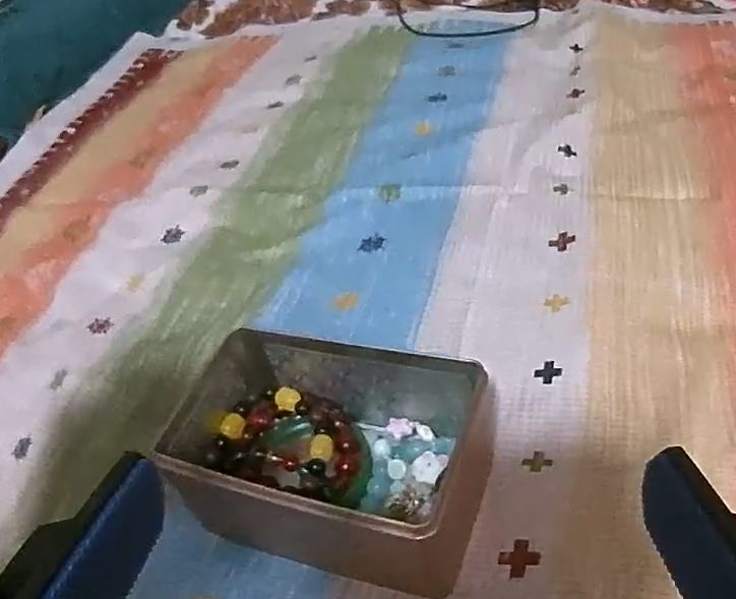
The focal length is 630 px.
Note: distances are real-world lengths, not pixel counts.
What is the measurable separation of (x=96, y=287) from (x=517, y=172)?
0.365 m

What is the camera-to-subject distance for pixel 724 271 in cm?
36.9

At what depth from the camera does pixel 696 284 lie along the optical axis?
0.366 meters

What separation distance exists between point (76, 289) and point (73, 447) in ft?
0.595

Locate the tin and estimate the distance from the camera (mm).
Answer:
(329, 549), 264 mm

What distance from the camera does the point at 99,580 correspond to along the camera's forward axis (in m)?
0.085

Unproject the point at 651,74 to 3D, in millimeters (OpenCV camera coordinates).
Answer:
(293, -236, 577)

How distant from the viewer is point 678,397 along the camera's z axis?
31.1 cm

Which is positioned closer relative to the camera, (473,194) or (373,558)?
(373,558)

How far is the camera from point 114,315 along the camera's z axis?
0.464m

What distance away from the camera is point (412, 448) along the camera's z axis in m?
0.324

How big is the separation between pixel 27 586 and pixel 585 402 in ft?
0.991

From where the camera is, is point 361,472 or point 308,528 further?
point 361,472

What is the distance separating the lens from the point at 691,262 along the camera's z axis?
0.380m

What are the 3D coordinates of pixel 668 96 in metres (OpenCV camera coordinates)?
(0.292, -0.200, 0.540)

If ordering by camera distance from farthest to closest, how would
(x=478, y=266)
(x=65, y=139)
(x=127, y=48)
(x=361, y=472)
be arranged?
1. (x=127, y=48)
2. (x=65, y=139)
3. (x=478, y=266)
4. (x=361, y=472)

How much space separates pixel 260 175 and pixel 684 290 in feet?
1.266

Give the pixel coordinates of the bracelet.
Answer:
(293, 436)

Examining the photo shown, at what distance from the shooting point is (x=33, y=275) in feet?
1.767
